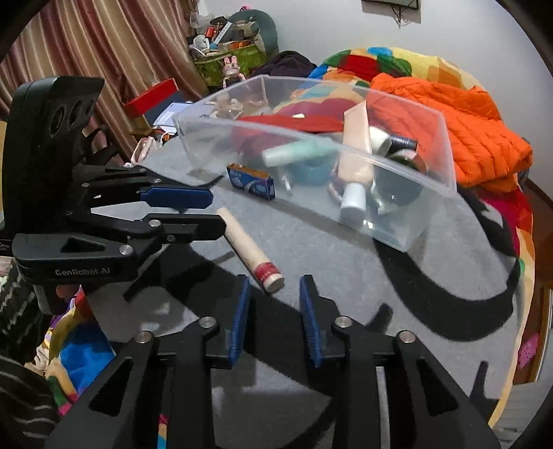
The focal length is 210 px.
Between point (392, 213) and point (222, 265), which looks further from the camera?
point (222, 265)

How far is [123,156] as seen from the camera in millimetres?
1415

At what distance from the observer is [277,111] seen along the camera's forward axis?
0.962 ft

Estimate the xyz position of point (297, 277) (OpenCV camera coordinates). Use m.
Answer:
(0.018, 0.034, 0.146)

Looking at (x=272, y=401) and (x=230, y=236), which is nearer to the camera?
(x=272, y=401)

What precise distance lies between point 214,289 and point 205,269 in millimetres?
19

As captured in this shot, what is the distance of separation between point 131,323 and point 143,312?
0.052ft

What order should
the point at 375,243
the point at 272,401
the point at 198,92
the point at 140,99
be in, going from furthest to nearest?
1. the point at 198,92
2. the point at 140,99
3. the point at 375,243
4. the point at 272,401

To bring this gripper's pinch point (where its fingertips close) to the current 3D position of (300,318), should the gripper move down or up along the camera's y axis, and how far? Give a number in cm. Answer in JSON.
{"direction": "down", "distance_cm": 2.1}

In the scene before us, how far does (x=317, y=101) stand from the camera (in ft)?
0.796

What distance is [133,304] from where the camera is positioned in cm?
14.3

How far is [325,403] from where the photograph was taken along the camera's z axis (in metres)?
0.092

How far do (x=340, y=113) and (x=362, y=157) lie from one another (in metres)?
0.170

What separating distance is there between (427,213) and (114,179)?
0.231 m

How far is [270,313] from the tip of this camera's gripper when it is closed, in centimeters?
1.9

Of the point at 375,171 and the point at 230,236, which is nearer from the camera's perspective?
the point at 375,171

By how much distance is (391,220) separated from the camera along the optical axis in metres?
0.134

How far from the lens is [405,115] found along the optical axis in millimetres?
186

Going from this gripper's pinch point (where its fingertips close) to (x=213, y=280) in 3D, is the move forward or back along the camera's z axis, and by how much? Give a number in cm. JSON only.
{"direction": "forward", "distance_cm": 2.2}

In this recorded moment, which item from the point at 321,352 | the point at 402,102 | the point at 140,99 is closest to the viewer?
the point at 321,352

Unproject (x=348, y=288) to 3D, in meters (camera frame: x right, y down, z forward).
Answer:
(0.052, 0.041, 0.137)

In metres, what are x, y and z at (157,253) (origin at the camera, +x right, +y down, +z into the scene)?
(-0.104, 0.022, 0.173)

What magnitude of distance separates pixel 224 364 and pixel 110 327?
144 millimetres

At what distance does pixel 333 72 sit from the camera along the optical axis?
58.7 cm

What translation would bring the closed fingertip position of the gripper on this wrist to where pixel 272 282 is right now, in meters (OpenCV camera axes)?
(-0.001, -0.003, 0.003)

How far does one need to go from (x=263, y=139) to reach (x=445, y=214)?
184 mm

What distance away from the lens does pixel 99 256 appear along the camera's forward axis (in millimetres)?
73
